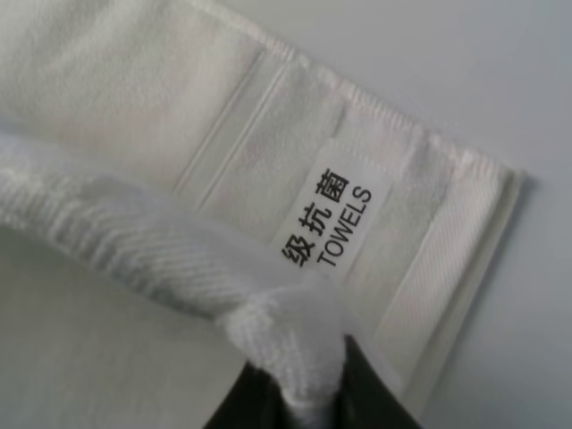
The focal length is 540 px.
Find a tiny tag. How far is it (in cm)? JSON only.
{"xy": [323, 232], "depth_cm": 20.1}
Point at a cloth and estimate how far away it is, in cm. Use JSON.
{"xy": [172, 91], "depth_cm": 21.3}
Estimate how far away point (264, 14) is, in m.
0.222
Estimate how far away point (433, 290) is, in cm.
19.8
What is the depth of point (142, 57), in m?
0.215
